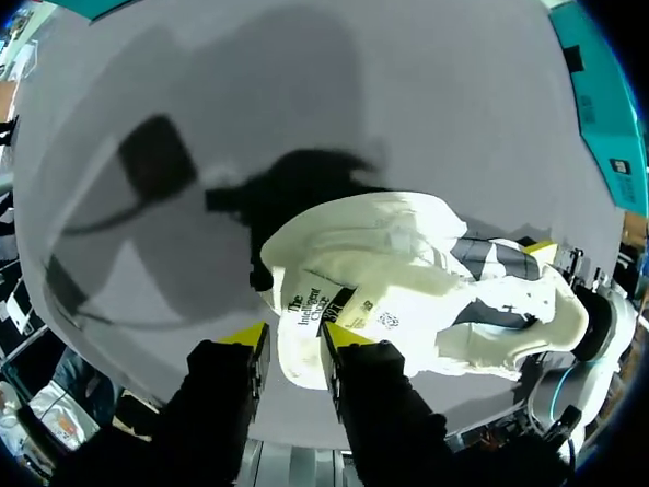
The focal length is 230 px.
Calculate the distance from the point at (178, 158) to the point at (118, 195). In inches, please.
approx 3.3 inches
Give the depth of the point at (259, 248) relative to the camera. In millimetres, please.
Its depth is about 177 millimetres.
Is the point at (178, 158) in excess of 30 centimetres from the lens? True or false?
false
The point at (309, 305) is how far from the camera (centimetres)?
Around 12.5 centimetres.
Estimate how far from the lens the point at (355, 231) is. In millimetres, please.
Maybe 146 millimetres.
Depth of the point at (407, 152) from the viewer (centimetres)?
Roughly 16.1 centimetres from the viewpoint.
